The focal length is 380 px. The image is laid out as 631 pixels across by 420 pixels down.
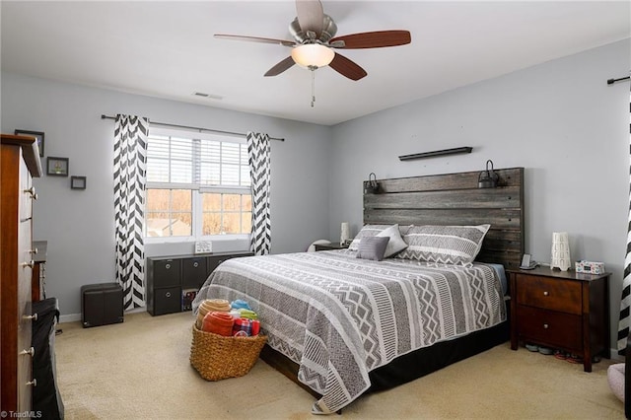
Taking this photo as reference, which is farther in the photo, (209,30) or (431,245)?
(431,245)

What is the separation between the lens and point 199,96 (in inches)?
180

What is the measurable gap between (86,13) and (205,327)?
7.83 feet

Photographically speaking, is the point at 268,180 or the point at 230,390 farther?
the point at 268,180

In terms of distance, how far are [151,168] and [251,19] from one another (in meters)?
2.63

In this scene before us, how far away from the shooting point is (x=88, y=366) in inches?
116

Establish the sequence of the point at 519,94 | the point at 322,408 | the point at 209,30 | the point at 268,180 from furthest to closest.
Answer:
the point at 268,180, the point at 519,94, the point at 209,30, the point at 322,408

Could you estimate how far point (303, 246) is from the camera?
589 centimetres

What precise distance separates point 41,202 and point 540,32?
16.2ft

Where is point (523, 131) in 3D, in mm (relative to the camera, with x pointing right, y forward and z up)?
(2042, 3738, 771)

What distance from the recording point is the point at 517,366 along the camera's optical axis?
294cm

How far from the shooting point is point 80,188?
4211 millimetres

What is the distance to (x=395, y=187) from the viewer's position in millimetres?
4934

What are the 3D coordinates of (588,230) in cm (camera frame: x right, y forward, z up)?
(235, 328, -17)

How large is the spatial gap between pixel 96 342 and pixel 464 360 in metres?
3.25

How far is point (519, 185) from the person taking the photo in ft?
12.1

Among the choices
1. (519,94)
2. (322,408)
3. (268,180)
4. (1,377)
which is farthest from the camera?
(268,180)

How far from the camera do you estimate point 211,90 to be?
4363 millimetres

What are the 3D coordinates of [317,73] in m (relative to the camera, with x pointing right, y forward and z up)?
(0.02, 3.84, 1.38)

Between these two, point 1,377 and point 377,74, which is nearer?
point 1,377

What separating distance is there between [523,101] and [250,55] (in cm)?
266

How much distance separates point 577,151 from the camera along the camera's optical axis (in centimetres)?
335

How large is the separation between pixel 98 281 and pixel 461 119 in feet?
14.8
